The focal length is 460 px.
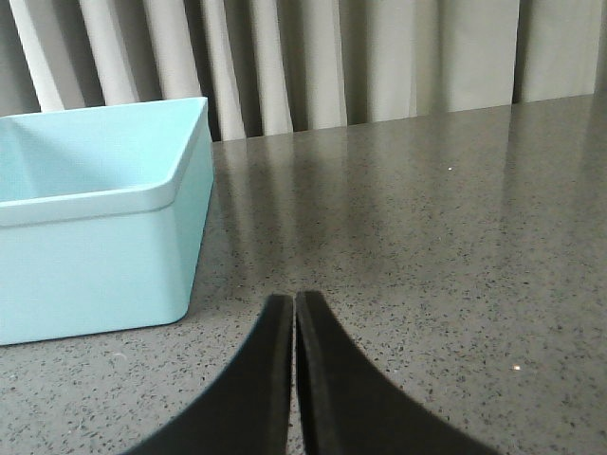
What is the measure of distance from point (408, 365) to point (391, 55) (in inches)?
22.72

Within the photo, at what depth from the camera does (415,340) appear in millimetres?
279

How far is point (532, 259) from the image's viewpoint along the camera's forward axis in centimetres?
35.3

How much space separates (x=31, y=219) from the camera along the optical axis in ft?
0.86

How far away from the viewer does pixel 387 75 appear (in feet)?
2.45

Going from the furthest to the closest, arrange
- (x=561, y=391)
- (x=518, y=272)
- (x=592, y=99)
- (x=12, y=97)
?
(x=592, y=99)
(x=12, y=97)
(x=518, y=272)
(x=561, y=391)

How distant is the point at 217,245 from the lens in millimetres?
417

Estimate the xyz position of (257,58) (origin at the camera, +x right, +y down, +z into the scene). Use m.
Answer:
(-0.072, -0.228, 0.718)

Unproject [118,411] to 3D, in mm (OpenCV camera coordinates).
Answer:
(-98, 109, 248)

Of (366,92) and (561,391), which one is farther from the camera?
(366,92)

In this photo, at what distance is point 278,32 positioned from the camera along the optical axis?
701 millimetres

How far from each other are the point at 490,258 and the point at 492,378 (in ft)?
0.42

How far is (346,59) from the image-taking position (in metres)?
0.74

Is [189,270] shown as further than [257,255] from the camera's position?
No

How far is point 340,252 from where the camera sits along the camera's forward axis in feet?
1.27

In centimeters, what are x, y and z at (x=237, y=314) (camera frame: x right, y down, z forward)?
(-4.6, 7.4, 31.9)

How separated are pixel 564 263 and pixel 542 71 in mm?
546

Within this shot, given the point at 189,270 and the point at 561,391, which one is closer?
the point at 561,391

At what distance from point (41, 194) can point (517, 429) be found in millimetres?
555

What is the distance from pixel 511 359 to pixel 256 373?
8.92 inches

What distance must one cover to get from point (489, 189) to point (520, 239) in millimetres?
111

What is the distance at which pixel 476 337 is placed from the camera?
278 millimetres

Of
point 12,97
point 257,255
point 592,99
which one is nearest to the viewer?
point 257,255
